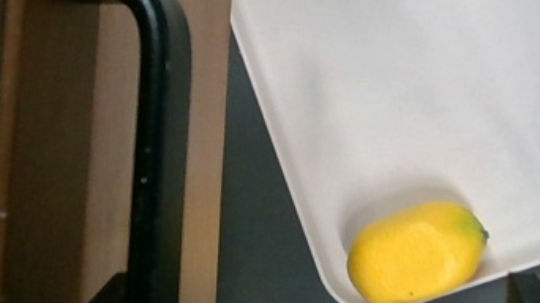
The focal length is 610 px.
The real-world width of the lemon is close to 4.9 cm.
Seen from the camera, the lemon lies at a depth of 33.7 cm.
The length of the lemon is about 8.1 cm.
